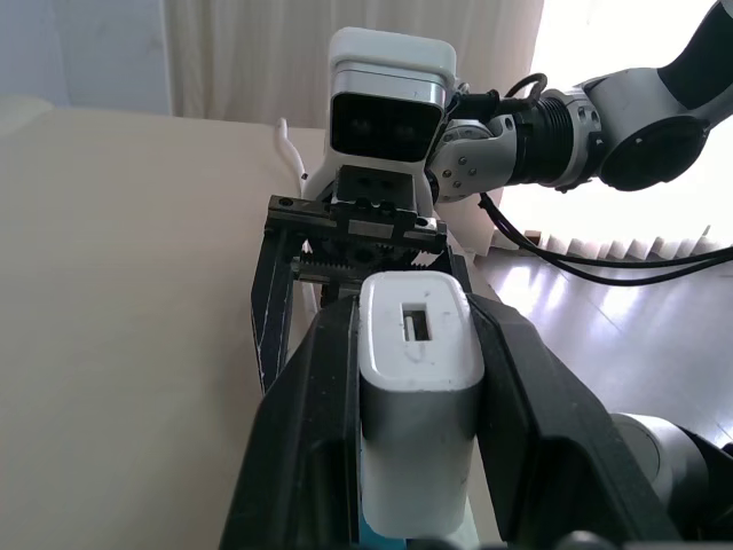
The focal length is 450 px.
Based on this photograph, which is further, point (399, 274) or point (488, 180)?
point (488, 180)

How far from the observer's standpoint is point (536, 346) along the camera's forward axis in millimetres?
75

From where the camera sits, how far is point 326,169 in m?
0.20

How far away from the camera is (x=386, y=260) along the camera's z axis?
20.5 cm

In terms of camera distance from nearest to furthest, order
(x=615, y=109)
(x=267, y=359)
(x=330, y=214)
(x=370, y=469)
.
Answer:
(x=370, y=469) → (x=267, y=359) → (x=330, y=214) → (x=615, y=109)

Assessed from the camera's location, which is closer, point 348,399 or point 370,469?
point 348,399

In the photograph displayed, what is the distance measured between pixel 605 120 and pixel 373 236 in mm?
192

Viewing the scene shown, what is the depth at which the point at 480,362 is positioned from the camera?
79 millimetres

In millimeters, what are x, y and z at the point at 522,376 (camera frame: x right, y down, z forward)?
(23, 15, 69)

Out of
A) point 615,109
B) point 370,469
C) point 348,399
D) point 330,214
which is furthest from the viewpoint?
point 615,109

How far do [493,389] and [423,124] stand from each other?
12.1 centimetres

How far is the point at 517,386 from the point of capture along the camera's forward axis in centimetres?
6.7

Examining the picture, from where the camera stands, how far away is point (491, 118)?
28.1 centimetres

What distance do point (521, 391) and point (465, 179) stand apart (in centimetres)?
24.1

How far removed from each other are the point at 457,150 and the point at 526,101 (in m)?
0.06

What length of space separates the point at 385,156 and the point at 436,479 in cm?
13.5

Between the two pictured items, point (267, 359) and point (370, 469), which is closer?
point (370, 469)

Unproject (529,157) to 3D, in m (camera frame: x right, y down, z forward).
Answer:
(0.103, -0.076, 0.287)

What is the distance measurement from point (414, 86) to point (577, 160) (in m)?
0.17

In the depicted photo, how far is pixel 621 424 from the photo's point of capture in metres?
0.35

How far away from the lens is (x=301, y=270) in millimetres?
206

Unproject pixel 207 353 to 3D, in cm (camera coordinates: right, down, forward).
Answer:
(-7.5, 3.6, 21.2)

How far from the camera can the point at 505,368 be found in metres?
0.07
